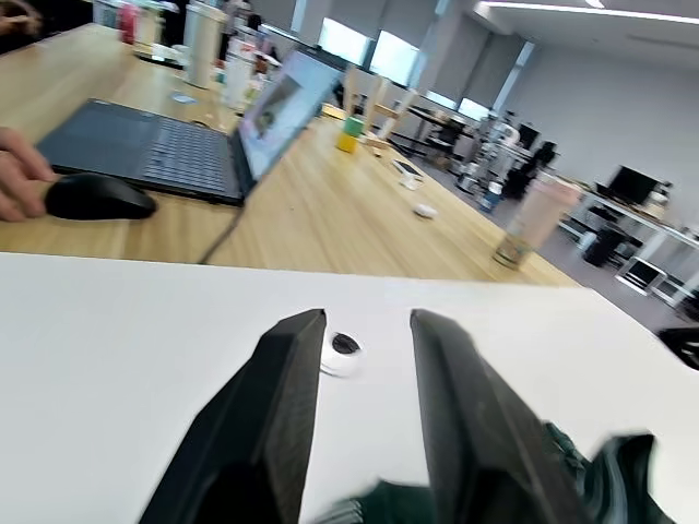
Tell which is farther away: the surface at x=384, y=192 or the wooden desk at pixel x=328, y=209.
surface at x=384, y=192

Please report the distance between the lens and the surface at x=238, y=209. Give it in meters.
0.493

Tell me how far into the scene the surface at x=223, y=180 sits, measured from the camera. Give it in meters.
0.527

